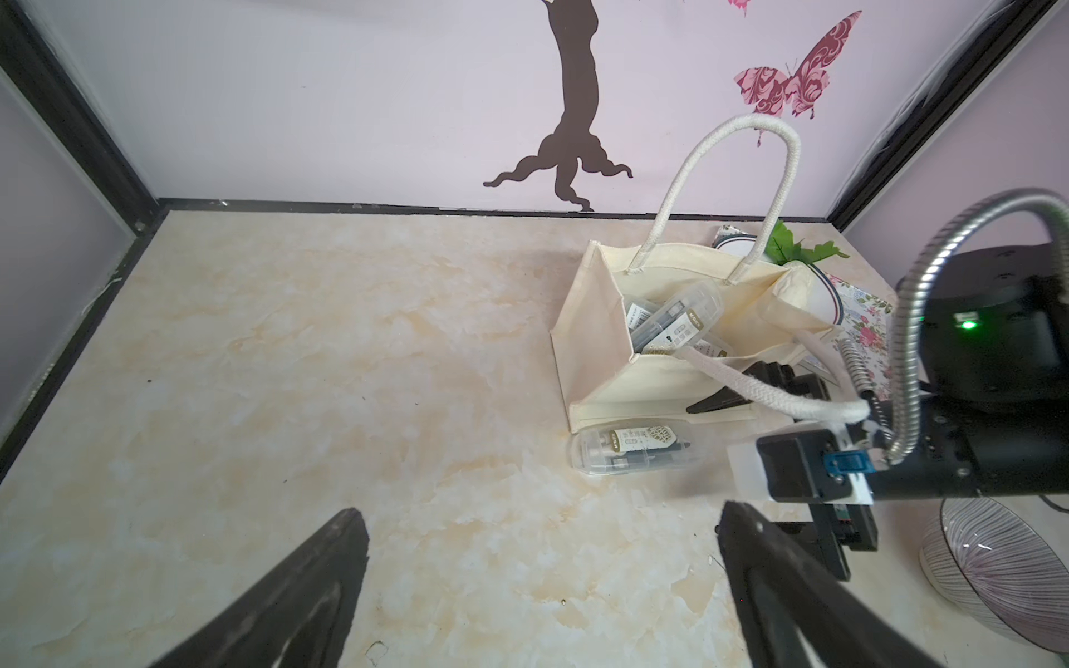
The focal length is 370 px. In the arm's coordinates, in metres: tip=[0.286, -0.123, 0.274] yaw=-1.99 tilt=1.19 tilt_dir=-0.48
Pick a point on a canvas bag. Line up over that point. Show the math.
Canvas bag: pixel (618, 383)
Spot straight below the gripper: (487, 624)
Error right in the image ≈ 0.097 m
Error up in the image ≈ 0.154 m
Image right, in the arm's axes = (cos(yaw), sin(yaw)) = (cos(-1.99), sin(-1.99)) = (-0.407, -0.913)
Image up, in the arm's axes = (-sin(yaw), cos(yaw)) = (0.913, -0.407)
Move = error right × image right + error up × image up = 0.097 × (-0.407, -0.913) + 0.154 × (0.913, -0.407) = (0.101, -0.151) m
New position = tip + move = (0.286, -0.123) + (0.101, -0.151) = (0.387, -0.274) m
Length of the move = √(0.101² + (-0.151)²) = 0.182 m
Lined up to begin with (within 0.02 m)? 0.182 ≥ 0.02, so no
